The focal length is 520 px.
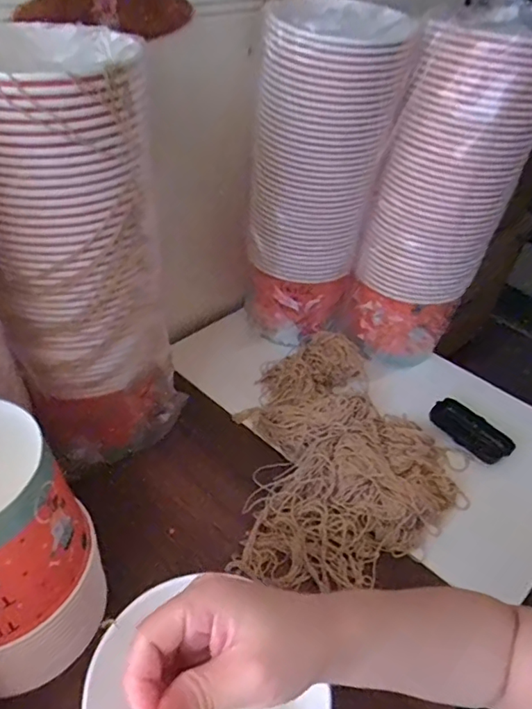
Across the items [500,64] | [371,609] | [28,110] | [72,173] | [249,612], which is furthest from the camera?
[500,64]

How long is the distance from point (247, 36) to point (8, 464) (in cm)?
53.9

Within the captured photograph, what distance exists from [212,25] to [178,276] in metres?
0.340

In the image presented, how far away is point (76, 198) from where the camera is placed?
1.341 feet

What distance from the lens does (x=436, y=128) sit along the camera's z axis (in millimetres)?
631

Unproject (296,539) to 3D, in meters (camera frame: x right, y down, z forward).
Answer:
(0.033, 0.205, 0.567)

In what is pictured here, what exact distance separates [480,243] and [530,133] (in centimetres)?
18.8

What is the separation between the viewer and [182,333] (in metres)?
0.888

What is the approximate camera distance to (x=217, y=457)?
26.54 inches

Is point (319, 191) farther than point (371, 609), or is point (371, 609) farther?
point (319, 191)

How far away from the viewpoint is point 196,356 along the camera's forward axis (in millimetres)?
779

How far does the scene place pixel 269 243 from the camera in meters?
0.753

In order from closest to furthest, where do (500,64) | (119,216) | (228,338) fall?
(119,216), (500,64), (228,338)

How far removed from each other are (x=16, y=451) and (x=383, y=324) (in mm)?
558

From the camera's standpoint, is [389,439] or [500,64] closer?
[500,64]

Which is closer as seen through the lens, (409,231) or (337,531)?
(337,531)

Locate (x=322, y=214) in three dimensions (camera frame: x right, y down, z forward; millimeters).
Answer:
(75, -187, 723)

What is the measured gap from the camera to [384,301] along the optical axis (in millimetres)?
763

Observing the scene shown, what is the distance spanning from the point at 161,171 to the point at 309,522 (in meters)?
0.534

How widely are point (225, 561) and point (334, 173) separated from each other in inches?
19.10

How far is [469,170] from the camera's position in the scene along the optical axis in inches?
24.26

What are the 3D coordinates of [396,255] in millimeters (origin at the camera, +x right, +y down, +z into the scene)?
(179, -134, 741)

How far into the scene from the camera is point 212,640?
0.228m
